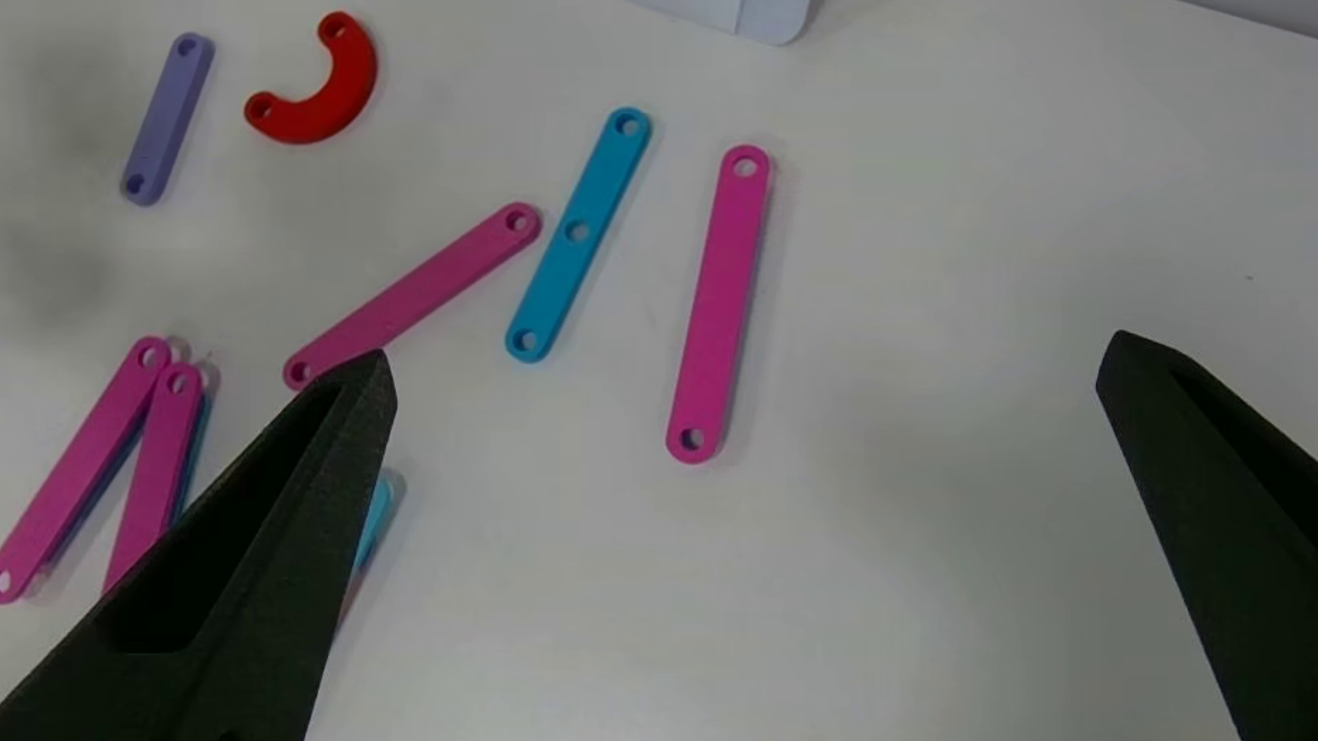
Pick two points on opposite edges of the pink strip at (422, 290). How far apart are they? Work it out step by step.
Real size ≈ 13.1 cm
Edges: (289, 385), (536, 211)
Size in the image = sqrt((536 - 289)^2 + (385 - 211)^2) = 302 px
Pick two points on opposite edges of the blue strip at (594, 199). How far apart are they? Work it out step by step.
Real size ≈ 11.9 cm
Edges: (519, 360), (637, 110)
Size in the image = sqrt((637 - 519)^2 + (360 - 110)^2) = 276 px
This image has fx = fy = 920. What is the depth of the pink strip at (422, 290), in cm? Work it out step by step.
Distance = focal length * real size / size in the image = 920 * 13.1 / 302 = 39.9 cm
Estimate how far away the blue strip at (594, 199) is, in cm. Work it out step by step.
Distance = focal length * real size / size in the image = 920 * 11.9 / 276 = 39.7 cm
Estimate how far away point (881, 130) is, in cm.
38.3
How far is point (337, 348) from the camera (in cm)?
39.4
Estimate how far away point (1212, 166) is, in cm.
35.9
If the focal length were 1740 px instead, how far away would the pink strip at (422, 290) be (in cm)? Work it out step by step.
Distance = focal length * real size / size in the image = 1740 * 13.1 / 302 = 75.5 cm
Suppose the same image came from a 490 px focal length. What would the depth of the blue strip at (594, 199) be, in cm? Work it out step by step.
Distance = focal length * real size / size in the image = 490 * 11.9 / 276 = 21.1 cm
